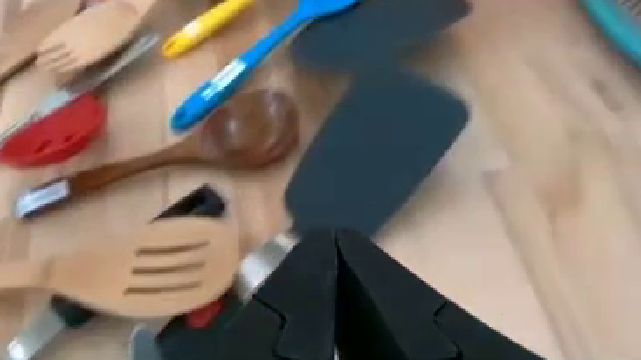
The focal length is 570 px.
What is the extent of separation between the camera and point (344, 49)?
0.391 metres

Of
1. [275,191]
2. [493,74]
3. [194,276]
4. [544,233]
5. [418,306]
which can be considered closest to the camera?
[418,306]

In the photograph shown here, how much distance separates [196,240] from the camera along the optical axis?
310 mm

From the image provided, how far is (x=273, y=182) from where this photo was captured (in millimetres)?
375

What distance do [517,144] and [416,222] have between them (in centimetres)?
8.9

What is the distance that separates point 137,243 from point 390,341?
27.3 cm

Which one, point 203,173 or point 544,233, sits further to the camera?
point 203,173

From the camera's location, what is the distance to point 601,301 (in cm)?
31.6

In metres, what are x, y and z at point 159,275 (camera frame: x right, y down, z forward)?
(-0.087, 0.051, 0.302)

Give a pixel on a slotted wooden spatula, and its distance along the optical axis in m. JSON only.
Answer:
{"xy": [124, 266], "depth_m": 0.308}

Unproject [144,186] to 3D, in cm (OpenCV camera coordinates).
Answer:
(-12.1, 0.4, 38.0)

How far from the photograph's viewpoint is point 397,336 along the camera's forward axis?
6.6 centimetres

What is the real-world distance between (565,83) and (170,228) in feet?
0.929

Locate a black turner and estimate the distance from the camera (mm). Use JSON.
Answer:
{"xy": [376, 152], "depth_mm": 349}

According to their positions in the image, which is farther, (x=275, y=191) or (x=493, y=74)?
(x=493, y=74)

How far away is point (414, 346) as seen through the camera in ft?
0.208

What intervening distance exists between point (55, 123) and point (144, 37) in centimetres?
11.3

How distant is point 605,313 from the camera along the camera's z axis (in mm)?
312

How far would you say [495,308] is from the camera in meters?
0.318
